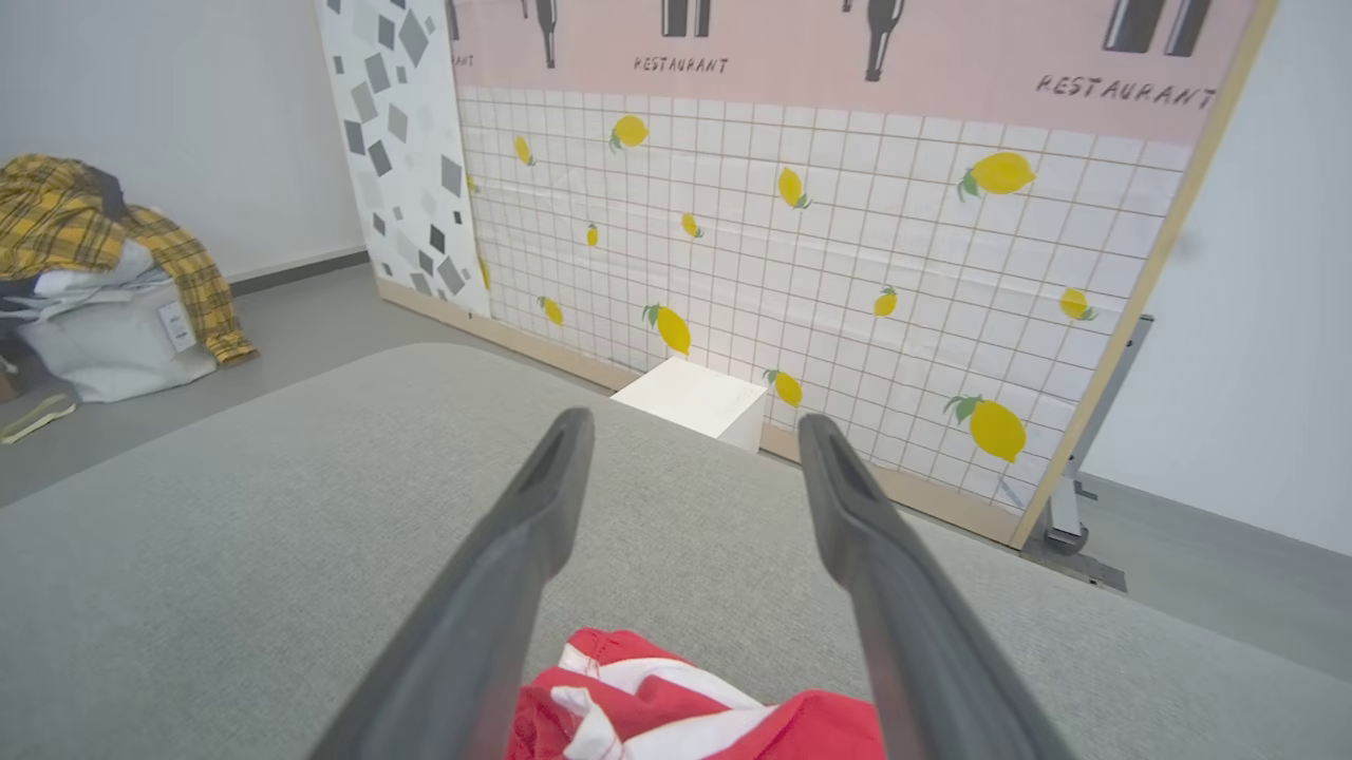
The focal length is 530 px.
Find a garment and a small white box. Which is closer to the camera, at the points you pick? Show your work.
Garment: pixel (676, 707), depth ~ 21.8 cm
Small white box: pixel (692, 405), depth ~ 92.5 cm
Depths: 21.8 < 92.5
Closer to the camera: garment
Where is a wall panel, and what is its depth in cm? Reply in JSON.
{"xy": [845, 243], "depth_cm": 79.9}
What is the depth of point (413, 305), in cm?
158.6
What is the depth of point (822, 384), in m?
0.918
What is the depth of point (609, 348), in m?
1.180
